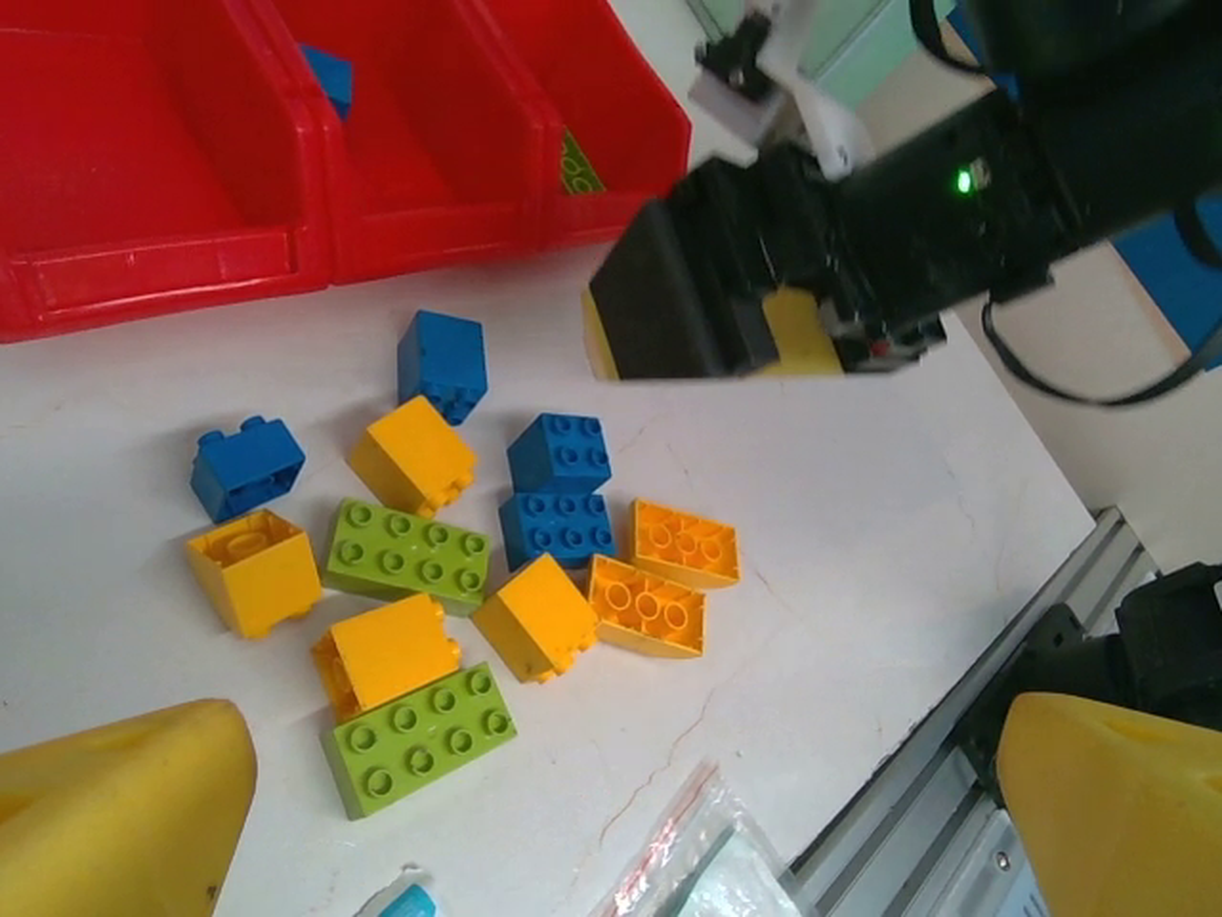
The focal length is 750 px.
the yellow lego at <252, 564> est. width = 0.038 m
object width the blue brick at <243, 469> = 0.040 m
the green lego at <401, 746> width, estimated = 0.030 m
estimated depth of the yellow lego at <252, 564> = 0.256 m
